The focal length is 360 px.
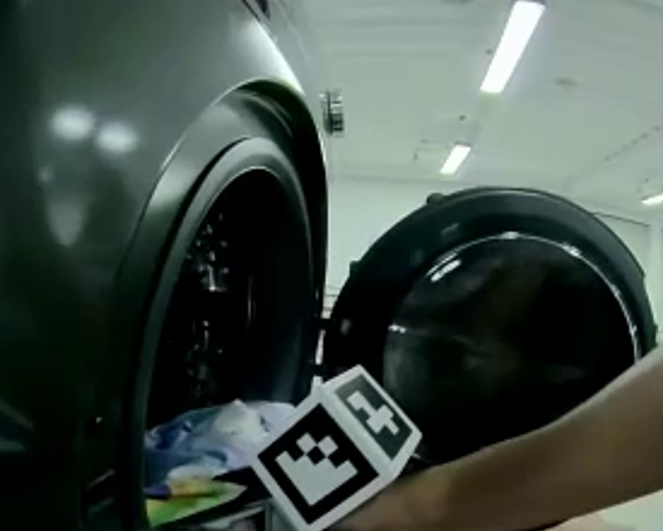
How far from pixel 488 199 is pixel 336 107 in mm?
223

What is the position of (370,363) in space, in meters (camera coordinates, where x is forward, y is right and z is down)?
(0.513, 0.057, 0.131)

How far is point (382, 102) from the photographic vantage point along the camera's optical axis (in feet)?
14.780

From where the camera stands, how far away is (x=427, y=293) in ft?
1.674

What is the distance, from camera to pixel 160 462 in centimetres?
34.0

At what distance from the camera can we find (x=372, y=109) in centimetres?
472.2

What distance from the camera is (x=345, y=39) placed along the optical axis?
3245 mm

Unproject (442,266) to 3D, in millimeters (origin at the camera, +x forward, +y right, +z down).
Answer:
(504, 143, -1)

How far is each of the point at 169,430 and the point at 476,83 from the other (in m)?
4.371

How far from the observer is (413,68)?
12.150 ft

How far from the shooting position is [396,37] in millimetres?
3204

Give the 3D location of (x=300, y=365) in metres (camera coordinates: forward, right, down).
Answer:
(0.508, -0.039, 0.139)

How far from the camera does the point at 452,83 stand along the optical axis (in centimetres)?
391.5

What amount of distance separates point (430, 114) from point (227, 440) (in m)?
5.004

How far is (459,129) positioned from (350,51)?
7.116ft

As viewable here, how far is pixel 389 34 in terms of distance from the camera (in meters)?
3.172

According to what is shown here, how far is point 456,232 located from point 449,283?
0.212 ft
